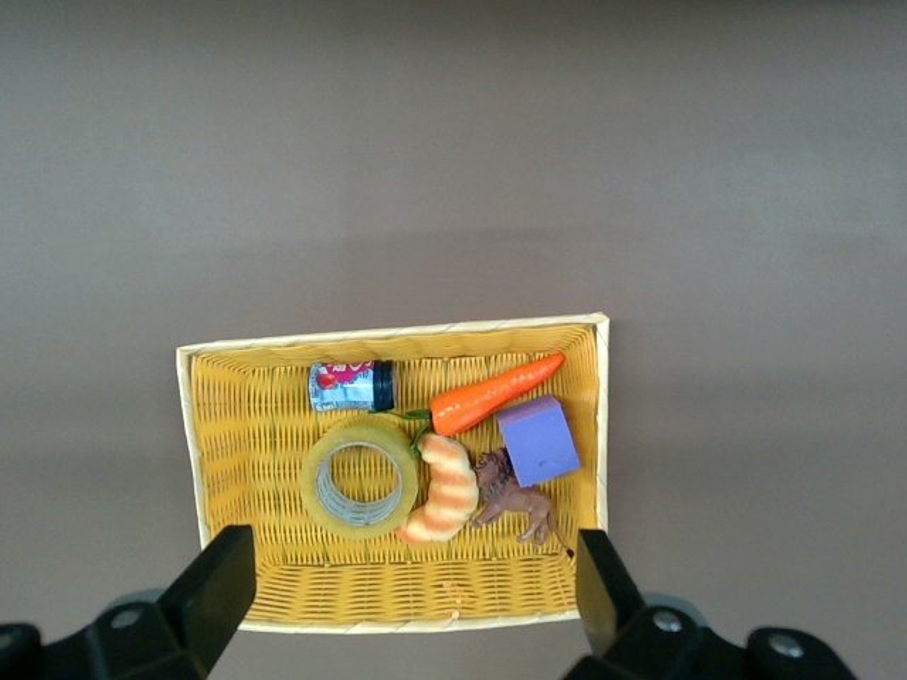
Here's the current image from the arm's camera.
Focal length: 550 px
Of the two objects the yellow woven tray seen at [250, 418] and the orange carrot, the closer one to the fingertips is the orange carrot.
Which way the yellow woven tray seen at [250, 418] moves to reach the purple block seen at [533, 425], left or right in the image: right.
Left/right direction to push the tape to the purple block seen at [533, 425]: right.
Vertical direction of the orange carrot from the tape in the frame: up
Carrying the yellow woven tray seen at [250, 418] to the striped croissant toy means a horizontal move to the right in the frame.
